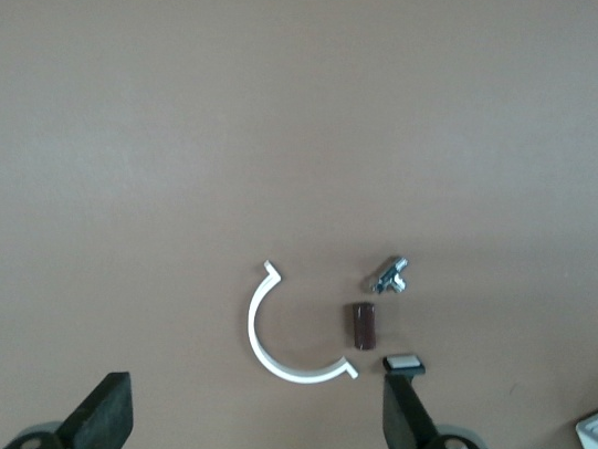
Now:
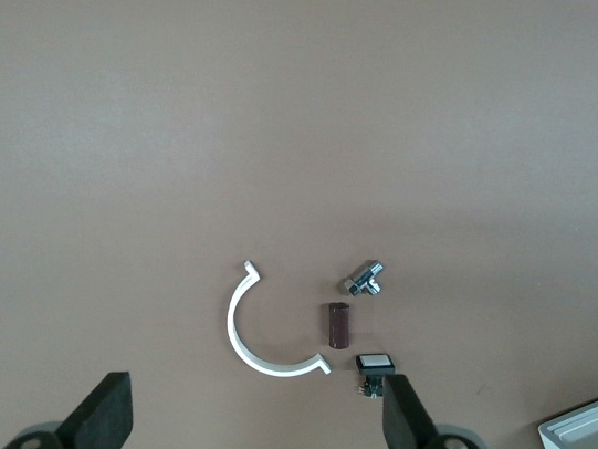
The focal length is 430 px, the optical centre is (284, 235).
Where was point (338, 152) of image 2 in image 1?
[357, 145]
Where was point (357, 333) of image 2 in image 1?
[383, 333]
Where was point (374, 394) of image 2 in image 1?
hidden
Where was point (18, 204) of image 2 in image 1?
[25, 209]
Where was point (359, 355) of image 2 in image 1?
[386, 357]
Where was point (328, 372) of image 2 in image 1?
[356, 375]
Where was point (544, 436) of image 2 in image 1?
[583, 435]
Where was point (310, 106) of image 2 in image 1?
[326, 99]
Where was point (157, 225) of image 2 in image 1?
[172, 226]
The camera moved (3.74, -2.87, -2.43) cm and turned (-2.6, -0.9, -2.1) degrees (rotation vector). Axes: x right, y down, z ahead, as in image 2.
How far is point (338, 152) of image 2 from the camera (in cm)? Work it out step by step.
In image 1: (357, 145)
Lens distortion: small
Corrected for the turn = (357, 145) rotated by (2.6, 0.9, 2.1) degrees = (368, 127)
Parallax in x = 368 - 338 = 30 px
Pixels from centre = 368 - 284 = 84 px
Depth = (focal length * move right - pixels from centre * move ahead) / parallax = (430 * 3.74 - 84 * (-2.43)) / 30 = (1608.2 - (-204.12)) / 30 = 1812.32 / 30 = 60.4 cm
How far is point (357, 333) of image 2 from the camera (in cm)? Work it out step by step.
In image 1: (383, 333)
Lens distortion: small
Corrected for the turn = (383, 333) rotated by (2.6, 0.9, 2.1) degrees = (386, 317)
Parallax in x = 386 - 357 = 29 px
Pixels from centre = 386 - 284 = 102 px
Depth = (focal length * move right - pixels from centre * move ahead) / parallax = (430 * 3.74 - 102 * (-2.43)) / 29 = (1608.2 - (-247.86)) / 29 = 1856.06 / 29 = 64.0 cm
